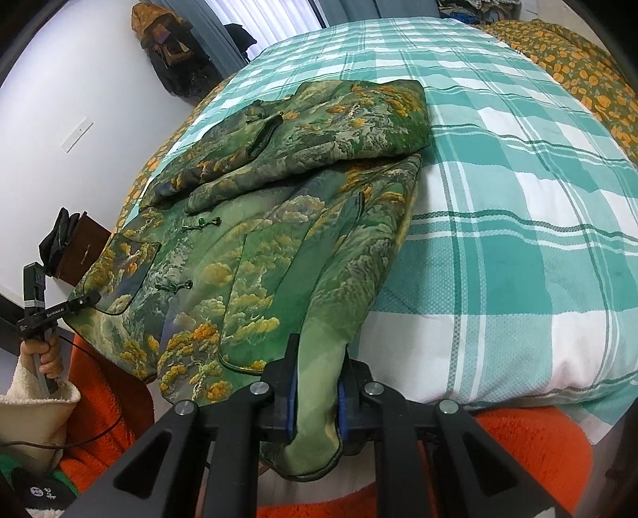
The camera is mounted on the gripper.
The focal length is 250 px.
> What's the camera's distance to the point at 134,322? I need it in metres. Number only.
0.244
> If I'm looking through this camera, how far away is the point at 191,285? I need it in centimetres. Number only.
23.1
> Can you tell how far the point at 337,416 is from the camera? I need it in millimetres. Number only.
76
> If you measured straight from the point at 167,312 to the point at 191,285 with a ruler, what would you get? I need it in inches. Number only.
1.8
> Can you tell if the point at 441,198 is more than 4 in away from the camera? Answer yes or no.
yes
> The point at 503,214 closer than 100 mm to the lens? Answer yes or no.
no
